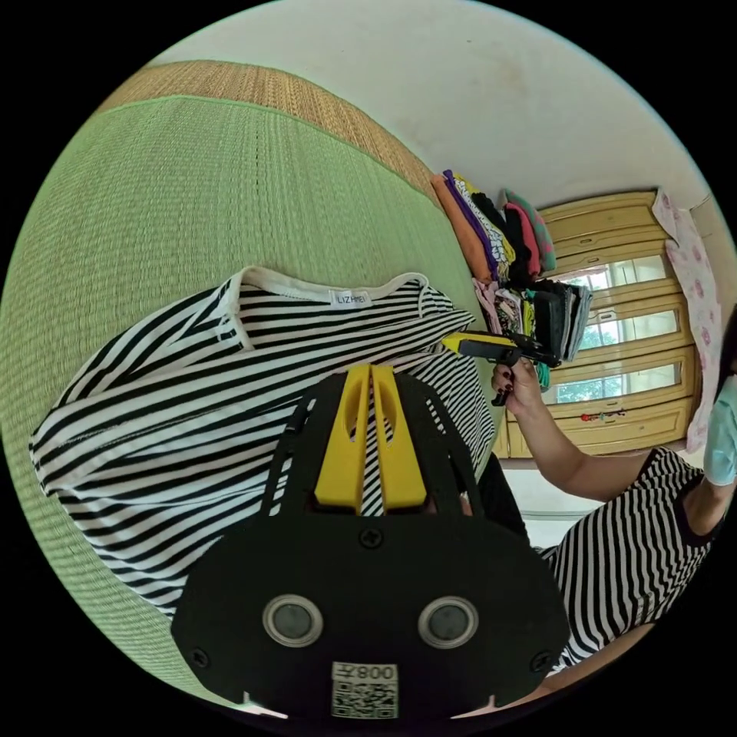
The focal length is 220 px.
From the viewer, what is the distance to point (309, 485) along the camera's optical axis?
0.065 meters

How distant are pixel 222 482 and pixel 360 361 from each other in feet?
0.631

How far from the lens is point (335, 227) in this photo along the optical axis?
268mm

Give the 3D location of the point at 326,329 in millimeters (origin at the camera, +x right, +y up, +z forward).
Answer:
(-49, 49, 235)

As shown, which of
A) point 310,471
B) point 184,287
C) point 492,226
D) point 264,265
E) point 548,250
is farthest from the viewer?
point 548,250

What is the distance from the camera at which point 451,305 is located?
1.616 ft

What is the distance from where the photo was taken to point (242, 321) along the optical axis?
0.165m

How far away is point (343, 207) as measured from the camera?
0.284 m

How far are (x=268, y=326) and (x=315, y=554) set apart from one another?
0.187 metres

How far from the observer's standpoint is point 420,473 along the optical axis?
0.070 meters

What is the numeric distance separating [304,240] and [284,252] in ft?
0.119

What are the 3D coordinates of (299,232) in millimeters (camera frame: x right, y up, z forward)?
(-86, 171, 222)

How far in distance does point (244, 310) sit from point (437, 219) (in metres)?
0.753

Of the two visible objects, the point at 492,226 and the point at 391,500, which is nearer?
the point at 391,500

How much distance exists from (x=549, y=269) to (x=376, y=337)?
149.0 cm

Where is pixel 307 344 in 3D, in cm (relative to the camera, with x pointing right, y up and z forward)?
(-6.4, 3.0, 21.4)

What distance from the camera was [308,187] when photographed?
0.766 ft

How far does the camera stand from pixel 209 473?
4.79 inches

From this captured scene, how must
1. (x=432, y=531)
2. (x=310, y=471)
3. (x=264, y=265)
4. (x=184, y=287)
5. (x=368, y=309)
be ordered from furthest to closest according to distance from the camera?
1. (x=368, y=309)
2. (x=264, y=265)
3. (x=184, y=287)
4. (x=310, y=471)
5. (x=432, y=531)

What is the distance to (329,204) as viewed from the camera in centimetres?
26.3

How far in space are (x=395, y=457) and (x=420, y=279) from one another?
1.245 ft

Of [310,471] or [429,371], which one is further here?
[429,371]

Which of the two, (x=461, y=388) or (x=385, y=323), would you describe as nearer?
(x=385, y=323)
